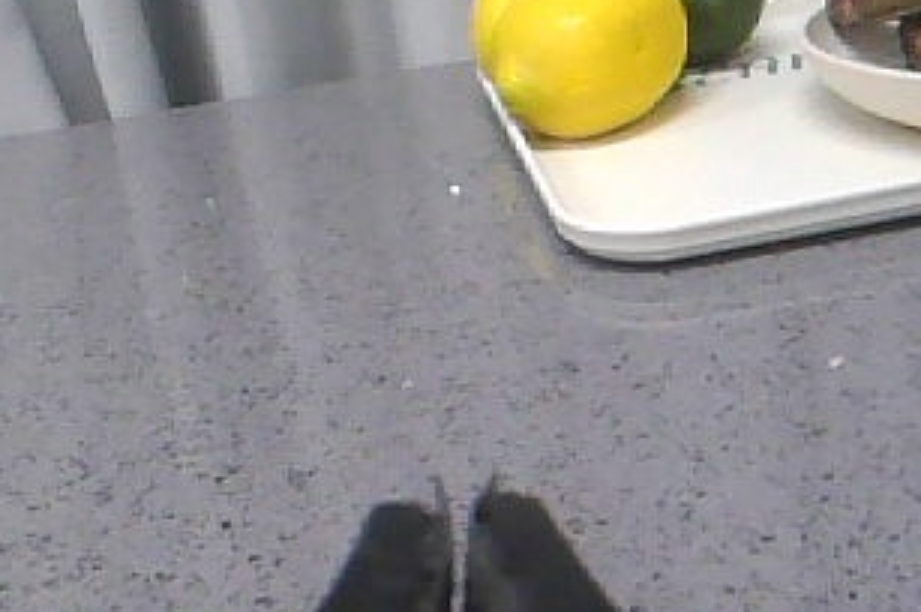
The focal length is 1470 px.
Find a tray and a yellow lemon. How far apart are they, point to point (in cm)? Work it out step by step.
Tray: at (754, 154), depth ≈ 51.0 cm
Yellow lemon: at (586, 46), depth ≈ 52.5 cm
Difference in the image plane ≈ 6.9 cm
Depth difference = 52.5 - 51.0 = 1.5 cm
Distance = √(difference in the image plane² + depth difference²) = √(6.9² + 1.5²) = 7.1 cm
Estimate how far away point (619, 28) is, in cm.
52.9
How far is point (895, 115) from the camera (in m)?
0.486
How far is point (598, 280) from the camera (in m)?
0.429
